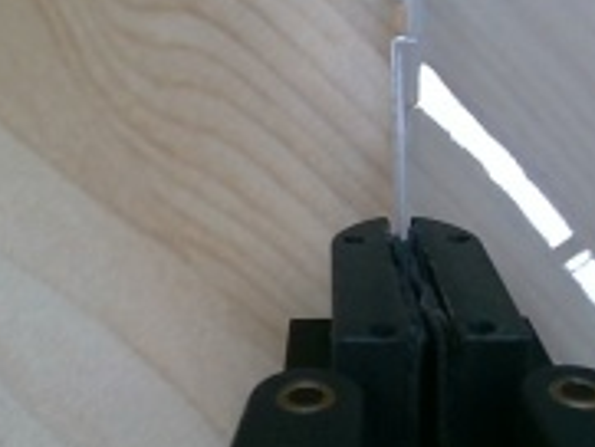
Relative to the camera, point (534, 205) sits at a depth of 11.7 cm.
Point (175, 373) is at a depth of 11.3 cm.
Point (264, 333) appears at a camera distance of 11.4 cm.
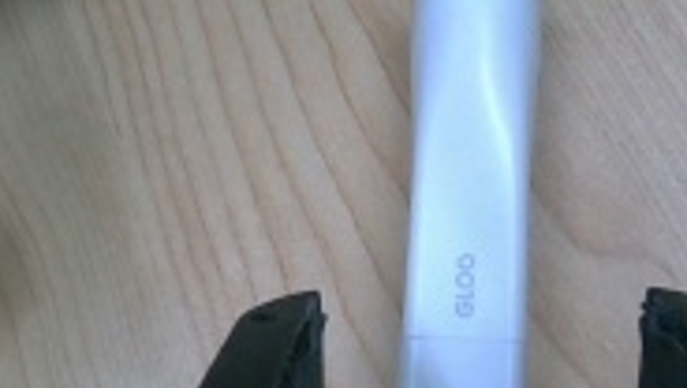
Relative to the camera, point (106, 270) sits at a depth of 16.1 cm.
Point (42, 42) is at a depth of 19.1 cm.
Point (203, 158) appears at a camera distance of 16.9 cm.
